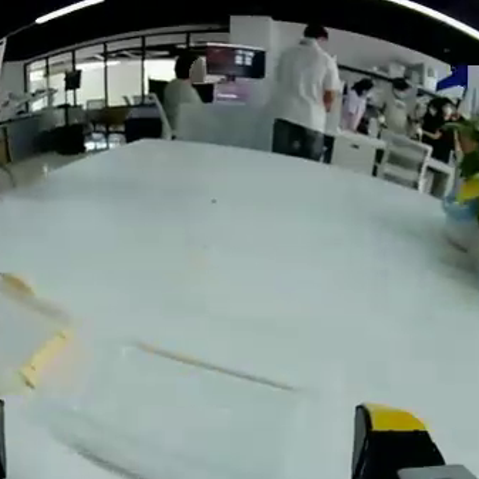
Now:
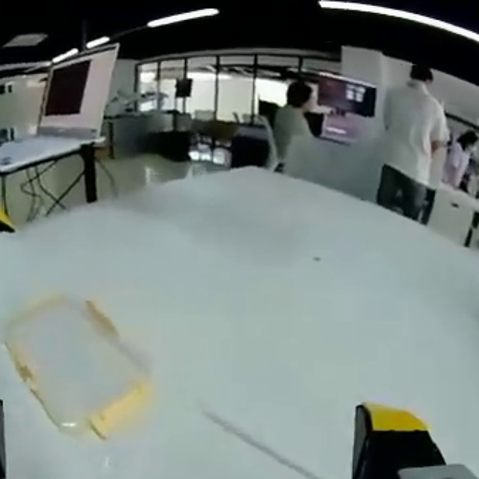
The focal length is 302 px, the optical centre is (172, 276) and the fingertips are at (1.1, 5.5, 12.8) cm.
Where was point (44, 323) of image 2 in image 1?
out of view
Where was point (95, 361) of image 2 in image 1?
[17, 325]
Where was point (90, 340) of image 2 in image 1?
[9, 308]
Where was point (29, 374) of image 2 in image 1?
out of view
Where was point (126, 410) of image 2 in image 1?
[51, 355]
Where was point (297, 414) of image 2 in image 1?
[227, 333]
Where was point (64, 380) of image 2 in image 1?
out of view
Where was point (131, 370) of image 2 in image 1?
[52, 324]
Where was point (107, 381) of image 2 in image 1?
[30, 338]
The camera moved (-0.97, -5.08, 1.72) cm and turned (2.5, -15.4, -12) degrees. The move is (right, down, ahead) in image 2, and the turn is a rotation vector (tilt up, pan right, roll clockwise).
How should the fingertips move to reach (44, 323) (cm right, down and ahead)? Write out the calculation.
In image 1: out of view, so can't triangulate
Estimated depth ≈ 33.2 cm
Right of the camera ≈ -15.2 cm
Down from the camera ≈ 5.6 cm
From the fingertips = (right, down, depth) - fingertips = (-15.2, 5.6, 33.2) - (1.1, 5.5, 12.8) = (-16.3, 0.1, 20.4) cm
Would the fingertips close on that exact spot? no
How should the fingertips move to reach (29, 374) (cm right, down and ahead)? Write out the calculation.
In image 1: out of view, so can't triangulate
Estimated depth ≈ 25.0 cm
Right of the camera ≈ -13.5 cm
Down from the camera ≈ 9.2 cm
From the fingertips = (right, down, depth) - fingertips = (-13.5, 9.2, 25.0) - (1.1, 5.5, 12.8) = (-14.6, 3.7, 12.2) cm
Would the fingertips close on that exact spot? no
